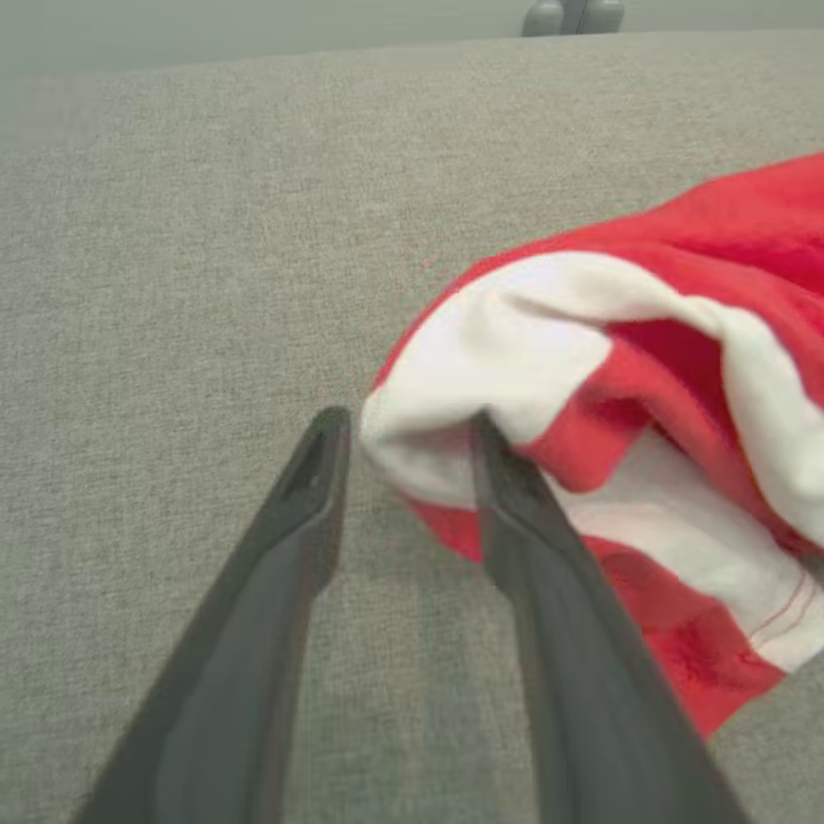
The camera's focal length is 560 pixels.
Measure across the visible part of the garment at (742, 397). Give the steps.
Physical span: about 13.2 cm
Edge pixels: (731, 176), (758, 696)
Apparent span = sqrt((758 - 731)^2 + (696 - 176)^2) = 521 px
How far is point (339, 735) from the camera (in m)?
0.14
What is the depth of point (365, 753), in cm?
13.6
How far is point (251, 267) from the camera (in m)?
0.20
